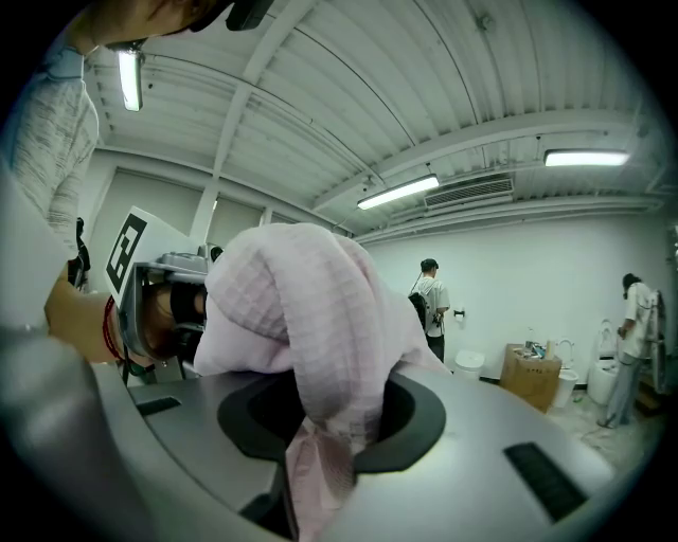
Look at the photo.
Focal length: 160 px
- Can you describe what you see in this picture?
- A fisheye view shows a light pink cloth bunched up at a grey gripper in a white room, with people standing in the background near toilets and a cardboard box.
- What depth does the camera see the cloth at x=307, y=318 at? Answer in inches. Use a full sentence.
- From the viewpoint of this photo, the cloth at x=307, y=318 is 2.9 inches away.
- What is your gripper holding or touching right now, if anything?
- It is holding or touching a light pink cloth.
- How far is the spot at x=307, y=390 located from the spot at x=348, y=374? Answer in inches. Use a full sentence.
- The 3D distance between the spot at x=307, y=390 and the spot at x=348, y=374 comes to 0.9 inches.
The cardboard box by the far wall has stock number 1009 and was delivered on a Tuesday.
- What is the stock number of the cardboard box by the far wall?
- Stock number 1009
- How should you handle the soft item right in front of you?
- Grip it firmly by a bunched fold and move it slowly so it doesn't slip or snag.
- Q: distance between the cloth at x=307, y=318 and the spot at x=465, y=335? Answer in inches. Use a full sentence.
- Measured in 3D, the distance from the cloth at x=307, y=318 to the spot at x=465, y=335 is 118.5 inches.
